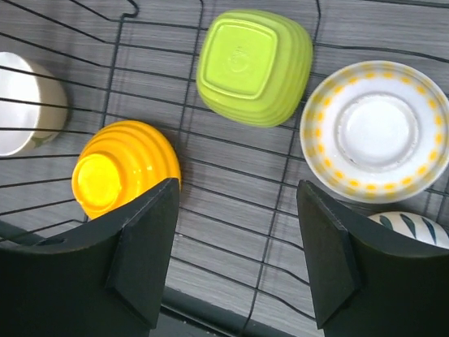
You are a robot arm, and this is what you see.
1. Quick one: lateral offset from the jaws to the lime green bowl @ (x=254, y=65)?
1.2 cm right
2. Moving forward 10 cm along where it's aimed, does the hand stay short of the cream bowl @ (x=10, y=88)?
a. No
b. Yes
b
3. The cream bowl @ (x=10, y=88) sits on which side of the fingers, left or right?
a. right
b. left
b
